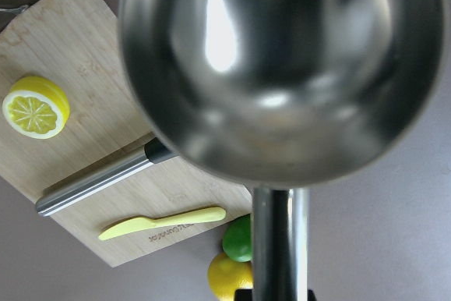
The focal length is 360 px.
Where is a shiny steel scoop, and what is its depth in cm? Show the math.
Location: (283, 47)
Edge pixels: (130, 79), (434, 79)
Span in the image = 434 − 130 = 304 px
True span ≈ 11.4 cm
Depth = focal length × true span ÷ span in the image = 360 × 11.4 ÷ 304 = 13.5 cm
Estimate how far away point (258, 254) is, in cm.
10.5
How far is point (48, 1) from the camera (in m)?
0.320
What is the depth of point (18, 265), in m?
0.535
